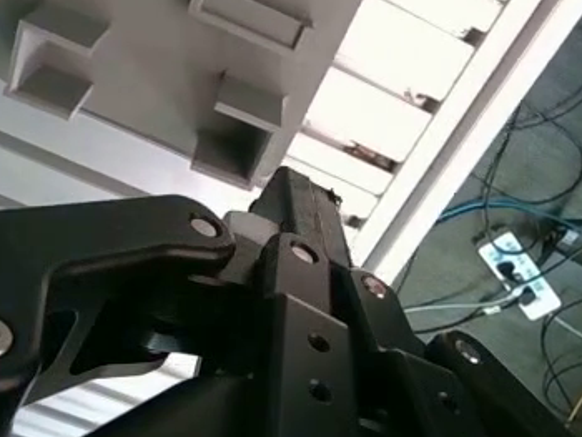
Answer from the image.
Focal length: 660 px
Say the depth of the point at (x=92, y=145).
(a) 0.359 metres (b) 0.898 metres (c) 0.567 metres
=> a
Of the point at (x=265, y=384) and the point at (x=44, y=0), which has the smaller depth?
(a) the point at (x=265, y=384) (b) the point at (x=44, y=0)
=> a
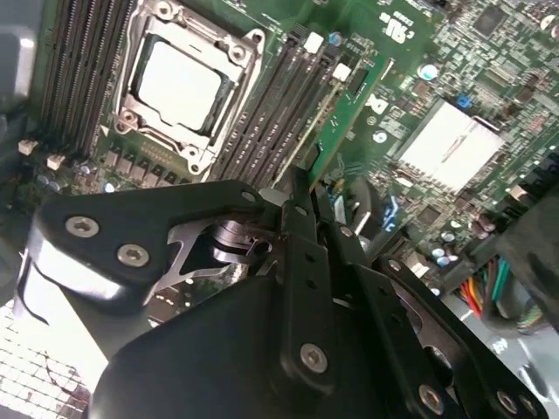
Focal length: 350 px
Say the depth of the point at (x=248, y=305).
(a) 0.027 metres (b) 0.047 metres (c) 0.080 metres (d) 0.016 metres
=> c
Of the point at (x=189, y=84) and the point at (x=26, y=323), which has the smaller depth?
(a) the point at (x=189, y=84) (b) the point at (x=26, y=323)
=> b
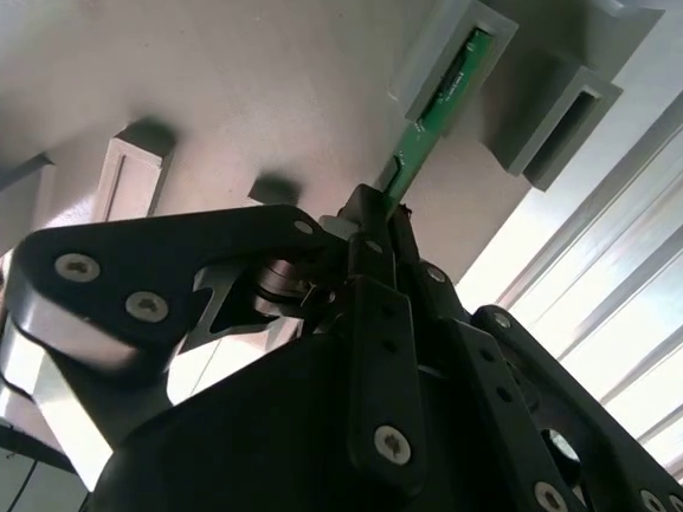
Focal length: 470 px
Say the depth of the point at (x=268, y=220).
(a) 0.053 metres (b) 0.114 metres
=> b
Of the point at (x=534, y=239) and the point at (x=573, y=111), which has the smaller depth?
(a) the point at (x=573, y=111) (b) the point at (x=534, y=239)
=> a
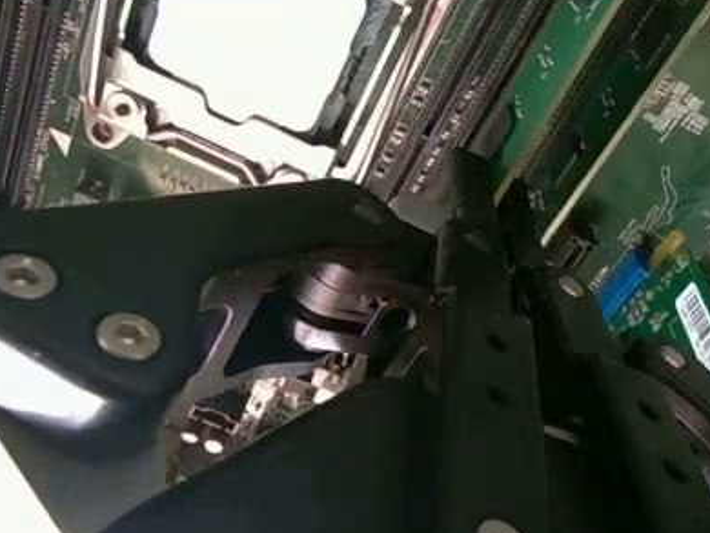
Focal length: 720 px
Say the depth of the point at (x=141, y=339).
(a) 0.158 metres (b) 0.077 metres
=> b
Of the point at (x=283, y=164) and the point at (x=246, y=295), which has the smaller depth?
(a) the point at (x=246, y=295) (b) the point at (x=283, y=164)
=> a
